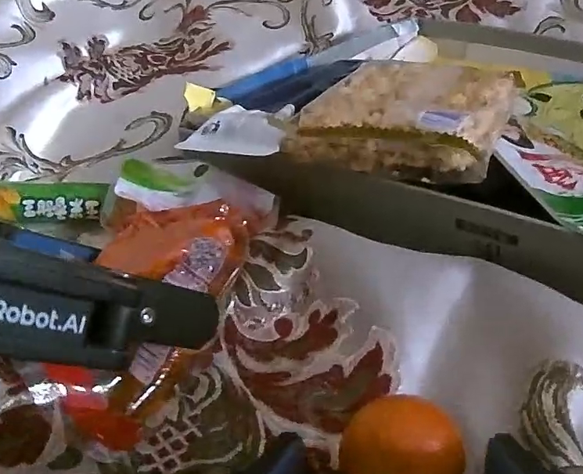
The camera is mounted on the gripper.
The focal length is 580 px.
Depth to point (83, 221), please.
Approximately 25.5 cm.
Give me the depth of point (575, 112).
Approximately 33.7 cm.
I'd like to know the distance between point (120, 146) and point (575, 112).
Approximately 27.7 cm.
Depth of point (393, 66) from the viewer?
Approximately 27.3 cm.
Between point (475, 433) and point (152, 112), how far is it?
Approximately 26.0 cm.
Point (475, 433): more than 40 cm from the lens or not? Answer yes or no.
No.
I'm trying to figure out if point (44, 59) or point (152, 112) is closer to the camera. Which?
Point (152, 112).
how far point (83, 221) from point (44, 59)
Approximately 21.2 cm.
